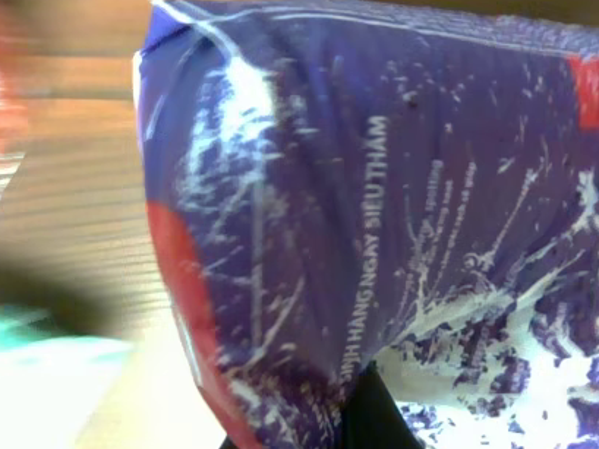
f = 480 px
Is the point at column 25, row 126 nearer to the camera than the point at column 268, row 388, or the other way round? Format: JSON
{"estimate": "point at column 268, row 388"}
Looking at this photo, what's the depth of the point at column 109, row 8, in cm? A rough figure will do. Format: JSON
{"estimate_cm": 15}
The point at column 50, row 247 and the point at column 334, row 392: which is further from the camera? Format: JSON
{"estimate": "point at column 50, row 247"}
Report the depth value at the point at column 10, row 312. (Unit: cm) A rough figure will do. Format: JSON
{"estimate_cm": 17}
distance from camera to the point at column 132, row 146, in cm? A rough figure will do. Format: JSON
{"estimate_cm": 16}
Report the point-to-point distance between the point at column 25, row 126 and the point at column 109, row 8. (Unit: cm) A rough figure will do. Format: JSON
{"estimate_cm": 5}
